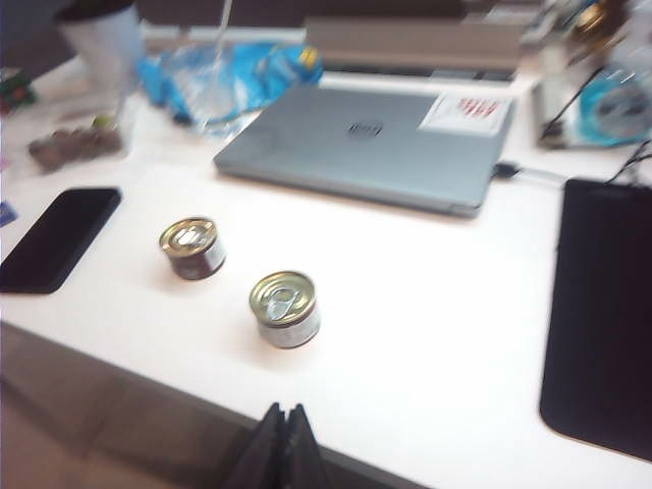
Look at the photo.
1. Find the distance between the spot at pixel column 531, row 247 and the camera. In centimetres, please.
Close to 42.6 cm.
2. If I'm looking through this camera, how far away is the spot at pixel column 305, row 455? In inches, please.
The spot at pixel column 305, row 455 sits about 3.2 in away.
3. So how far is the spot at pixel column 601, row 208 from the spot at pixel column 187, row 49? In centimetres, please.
My estimate is 53.3 cm.
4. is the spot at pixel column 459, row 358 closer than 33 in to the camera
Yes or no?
yes
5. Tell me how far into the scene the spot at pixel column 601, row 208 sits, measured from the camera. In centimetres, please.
Around 44.8 cm.
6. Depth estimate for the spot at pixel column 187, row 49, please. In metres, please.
Roughly 0.621 m.
